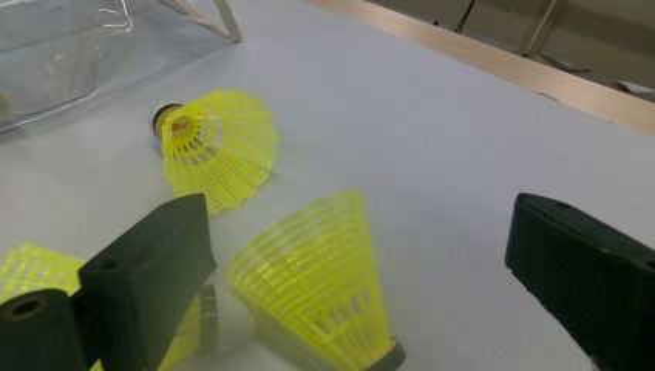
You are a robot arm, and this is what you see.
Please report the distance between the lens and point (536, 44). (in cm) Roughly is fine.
124 centimetres
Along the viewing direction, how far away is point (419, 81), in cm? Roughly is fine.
28 centimetres
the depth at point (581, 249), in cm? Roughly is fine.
7 centimetres
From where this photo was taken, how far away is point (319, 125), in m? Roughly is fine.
0.24 metres
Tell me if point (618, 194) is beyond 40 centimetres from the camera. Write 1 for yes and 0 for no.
0
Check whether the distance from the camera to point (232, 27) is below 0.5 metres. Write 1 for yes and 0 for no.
1
